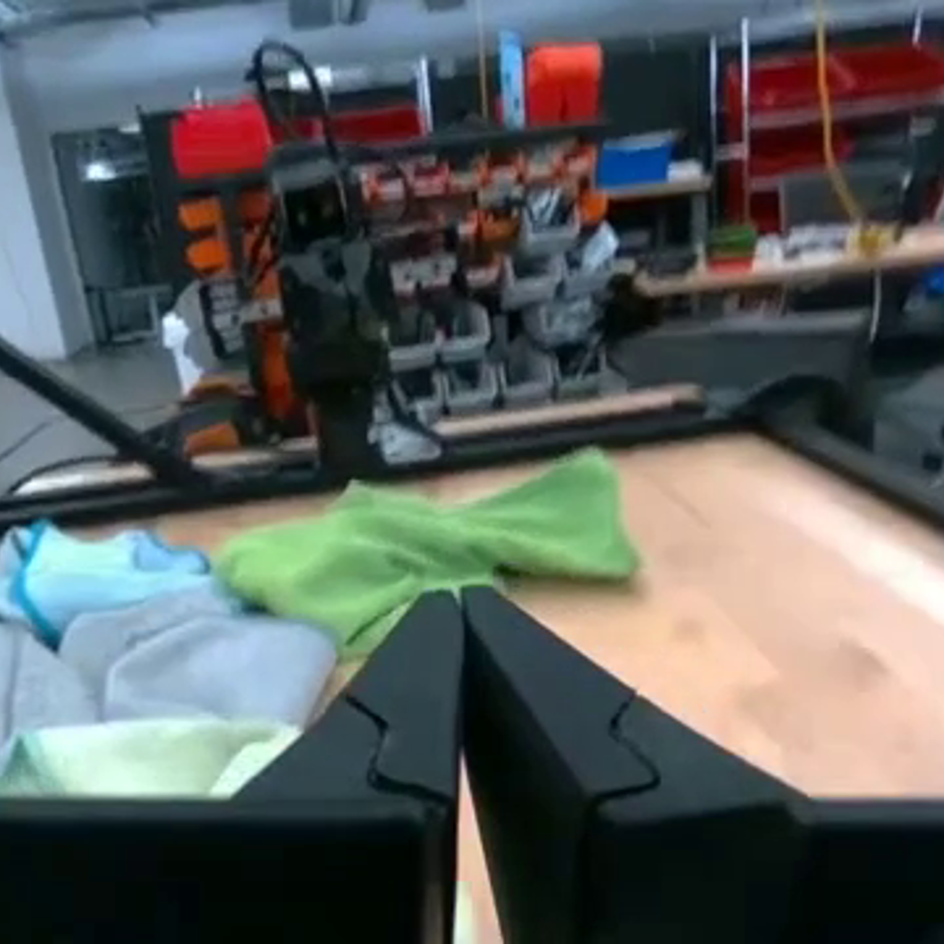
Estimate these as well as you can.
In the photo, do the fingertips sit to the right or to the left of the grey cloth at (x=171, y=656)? Right.
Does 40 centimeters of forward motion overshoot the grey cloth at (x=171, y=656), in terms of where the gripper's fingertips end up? Yes.
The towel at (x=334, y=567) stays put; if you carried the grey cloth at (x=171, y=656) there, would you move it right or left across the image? Right.
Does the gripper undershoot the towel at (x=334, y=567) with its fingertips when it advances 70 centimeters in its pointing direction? No.
